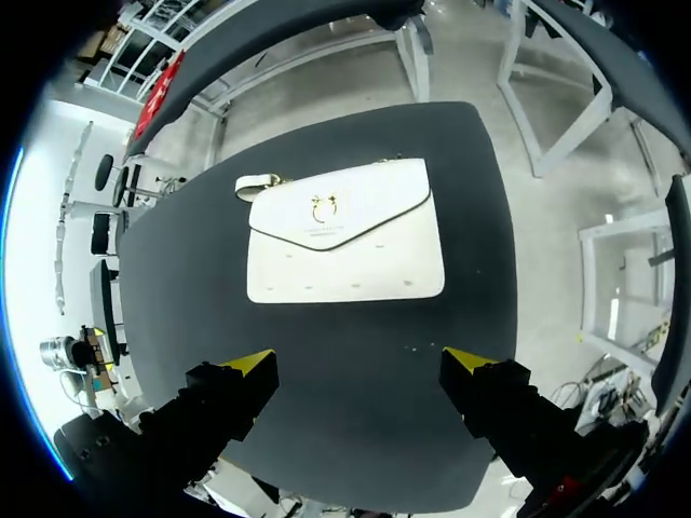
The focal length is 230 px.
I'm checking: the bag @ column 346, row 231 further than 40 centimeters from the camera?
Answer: no
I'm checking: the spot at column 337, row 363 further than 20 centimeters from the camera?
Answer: yes
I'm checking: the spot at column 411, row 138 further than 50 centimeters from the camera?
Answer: no
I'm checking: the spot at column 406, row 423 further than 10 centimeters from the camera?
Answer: yes
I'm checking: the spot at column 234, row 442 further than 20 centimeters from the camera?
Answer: yes
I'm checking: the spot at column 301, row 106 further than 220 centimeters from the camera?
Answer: no
